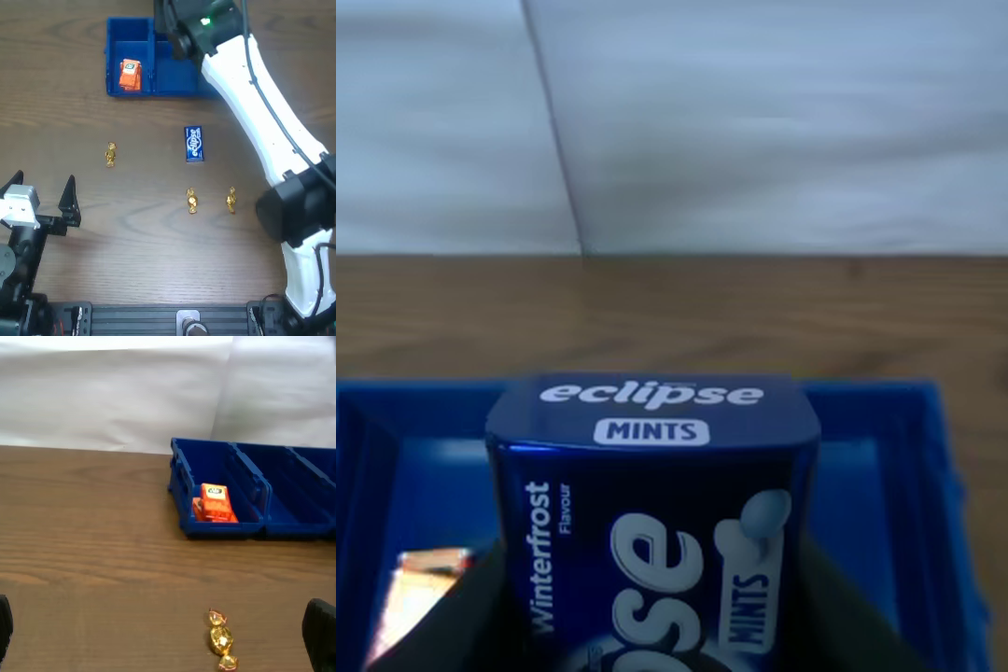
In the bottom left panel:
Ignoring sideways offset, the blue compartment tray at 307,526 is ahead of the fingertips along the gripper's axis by 11 inches.
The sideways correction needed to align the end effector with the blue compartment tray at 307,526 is 7 inches right.
